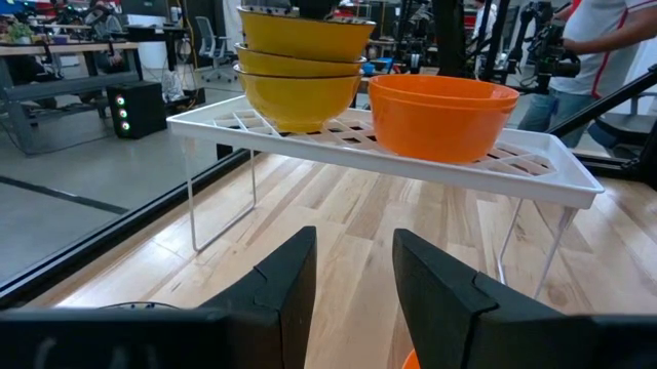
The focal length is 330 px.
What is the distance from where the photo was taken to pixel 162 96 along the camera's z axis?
3317 mm

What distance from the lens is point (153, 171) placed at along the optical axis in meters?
2.563

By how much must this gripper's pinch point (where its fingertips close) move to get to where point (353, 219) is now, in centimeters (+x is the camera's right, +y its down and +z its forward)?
(2.1, 2.5, 35.1)

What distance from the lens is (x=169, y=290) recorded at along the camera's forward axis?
0.324 metres

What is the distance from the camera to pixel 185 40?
12.618 feet

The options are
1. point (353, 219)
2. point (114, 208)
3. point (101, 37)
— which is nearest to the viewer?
point (353, 219)

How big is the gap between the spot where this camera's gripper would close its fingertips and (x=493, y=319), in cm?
5.6

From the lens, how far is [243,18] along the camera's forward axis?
263 mm

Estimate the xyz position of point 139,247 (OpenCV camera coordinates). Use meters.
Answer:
(-0.221, 0.069, 0.380)

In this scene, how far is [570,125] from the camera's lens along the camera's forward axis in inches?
24.67

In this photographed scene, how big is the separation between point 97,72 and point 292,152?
3.880 meters

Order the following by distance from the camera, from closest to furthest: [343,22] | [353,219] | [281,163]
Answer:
[343,22]
[353,219]
[281,163]

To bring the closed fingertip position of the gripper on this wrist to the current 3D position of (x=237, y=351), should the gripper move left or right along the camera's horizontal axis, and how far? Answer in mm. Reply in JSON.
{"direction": "left", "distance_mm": 20}

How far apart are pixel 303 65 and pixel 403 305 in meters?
0.220

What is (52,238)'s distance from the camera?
1766 mm

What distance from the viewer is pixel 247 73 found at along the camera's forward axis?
0.284 meters

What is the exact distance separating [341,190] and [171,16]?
4.124 meters

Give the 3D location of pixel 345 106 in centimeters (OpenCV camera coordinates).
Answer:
(1.3, -7.6, 31.0)

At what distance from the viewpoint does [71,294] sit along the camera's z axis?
312 mm

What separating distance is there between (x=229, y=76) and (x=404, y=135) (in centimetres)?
458.2

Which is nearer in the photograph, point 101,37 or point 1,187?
point 1,187

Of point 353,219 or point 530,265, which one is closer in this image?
point 530,265

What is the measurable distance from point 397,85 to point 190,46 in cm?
408.7

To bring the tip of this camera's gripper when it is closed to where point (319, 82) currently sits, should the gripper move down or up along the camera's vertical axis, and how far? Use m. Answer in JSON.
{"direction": "up", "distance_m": 0.106}

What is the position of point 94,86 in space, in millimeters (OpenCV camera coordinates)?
(-2219, -952, 3087)

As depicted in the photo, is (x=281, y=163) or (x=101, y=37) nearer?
(x=281, y=163)

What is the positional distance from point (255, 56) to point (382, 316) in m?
0.254
